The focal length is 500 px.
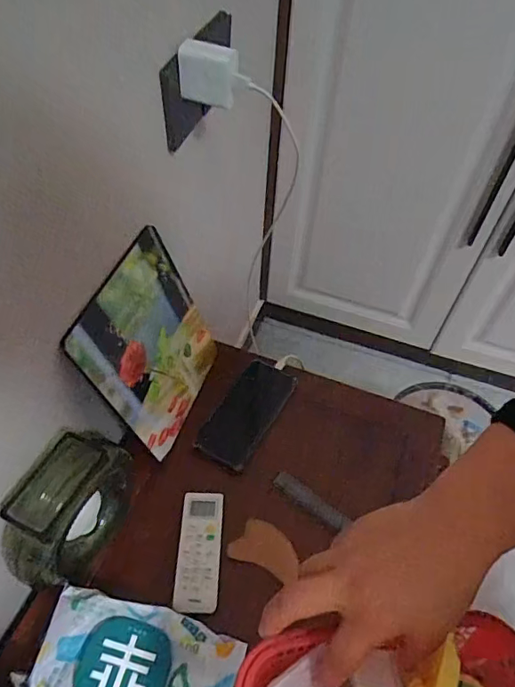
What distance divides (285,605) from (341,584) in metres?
0.042

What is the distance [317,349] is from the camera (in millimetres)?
1545

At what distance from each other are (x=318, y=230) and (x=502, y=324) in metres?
0.519

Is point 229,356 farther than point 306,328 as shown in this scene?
No

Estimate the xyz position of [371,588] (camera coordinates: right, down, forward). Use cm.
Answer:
(6.9, 14.9, 30.1)

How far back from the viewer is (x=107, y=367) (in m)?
0.551

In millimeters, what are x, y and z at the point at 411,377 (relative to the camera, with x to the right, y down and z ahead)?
(451, 101, 1466)

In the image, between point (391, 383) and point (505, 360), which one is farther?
point (391, 383)

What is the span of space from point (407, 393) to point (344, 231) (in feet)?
1.330

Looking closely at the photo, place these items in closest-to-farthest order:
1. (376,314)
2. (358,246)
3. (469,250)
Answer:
1. (469,250)
2. (358,246)
3. (376,314)

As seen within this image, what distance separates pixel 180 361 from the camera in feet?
2.264

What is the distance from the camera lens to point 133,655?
0.475 metres

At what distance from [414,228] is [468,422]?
1.391ft

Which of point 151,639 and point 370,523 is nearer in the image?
point 370,523

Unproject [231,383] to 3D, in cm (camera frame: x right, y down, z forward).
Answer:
(-3.8, 6.0, 74.7)

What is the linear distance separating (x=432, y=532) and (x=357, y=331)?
48.95 inches

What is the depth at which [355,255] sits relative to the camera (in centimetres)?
122.5

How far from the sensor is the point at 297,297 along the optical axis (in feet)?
4.664

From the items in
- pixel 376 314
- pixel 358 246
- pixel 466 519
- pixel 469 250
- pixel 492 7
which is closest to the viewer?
pixel 466 519

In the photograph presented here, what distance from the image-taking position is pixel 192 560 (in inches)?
22.64

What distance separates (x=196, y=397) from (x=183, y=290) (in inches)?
6.11

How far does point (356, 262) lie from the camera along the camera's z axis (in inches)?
48.96

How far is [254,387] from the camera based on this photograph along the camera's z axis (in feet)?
2.464
